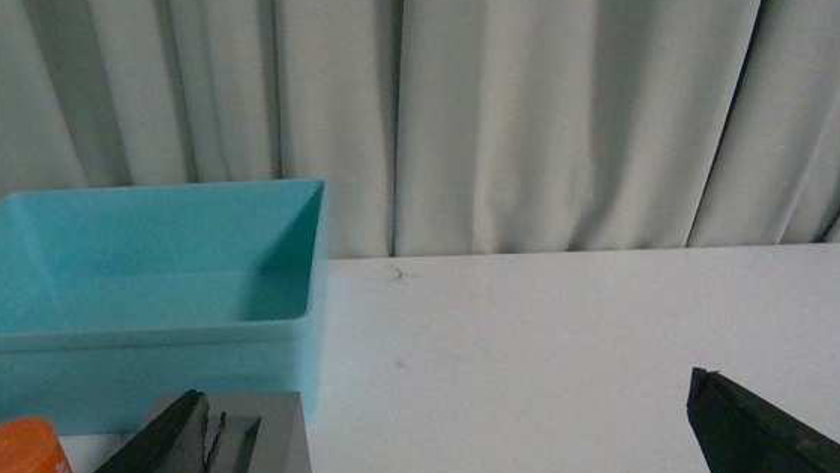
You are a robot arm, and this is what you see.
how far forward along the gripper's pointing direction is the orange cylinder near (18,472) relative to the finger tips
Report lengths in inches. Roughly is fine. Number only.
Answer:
6
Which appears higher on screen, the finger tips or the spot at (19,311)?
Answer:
the spot at (19,311)
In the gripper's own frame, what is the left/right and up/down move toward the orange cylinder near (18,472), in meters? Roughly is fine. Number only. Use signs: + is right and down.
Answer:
-0.20, 0.19
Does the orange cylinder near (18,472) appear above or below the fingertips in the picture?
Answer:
below
